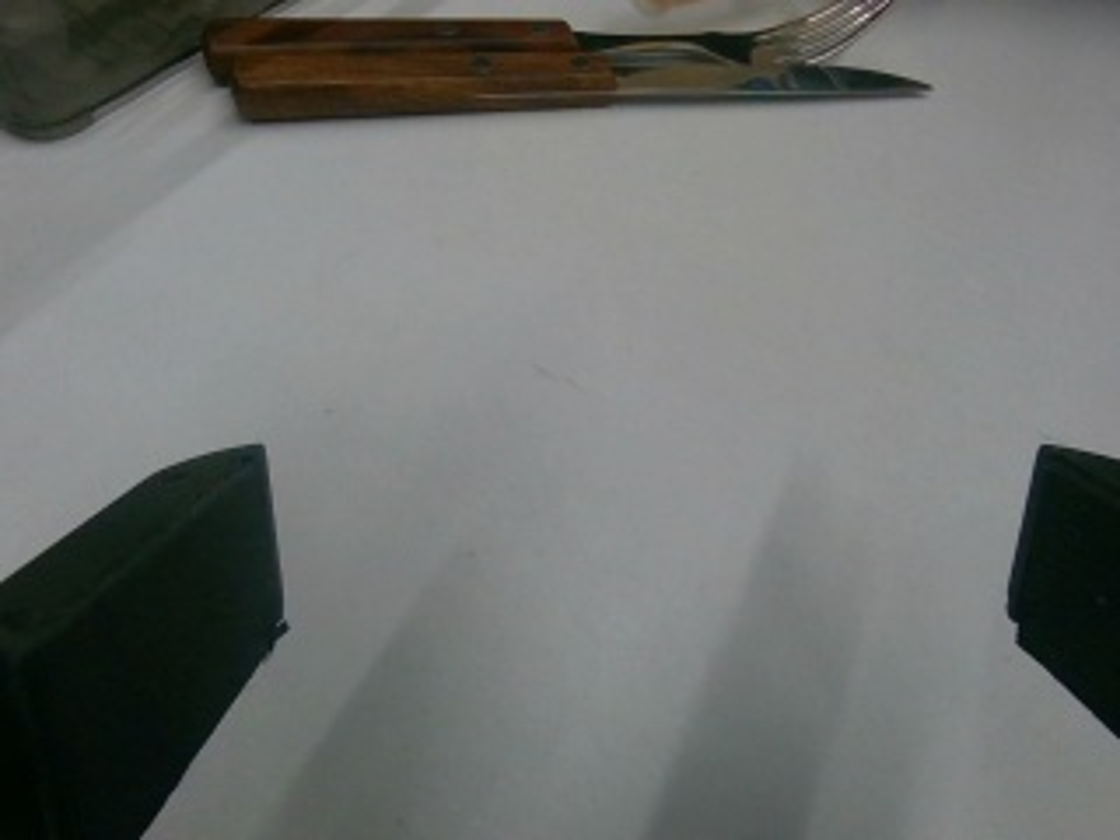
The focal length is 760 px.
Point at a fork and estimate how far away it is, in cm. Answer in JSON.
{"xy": [236, 40], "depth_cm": 19.0}
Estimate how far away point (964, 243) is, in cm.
20.1
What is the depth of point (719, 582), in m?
0.135
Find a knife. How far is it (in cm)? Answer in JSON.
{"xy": [292, 85], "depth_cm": 18.4}
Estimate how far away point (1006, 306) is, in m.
0.188
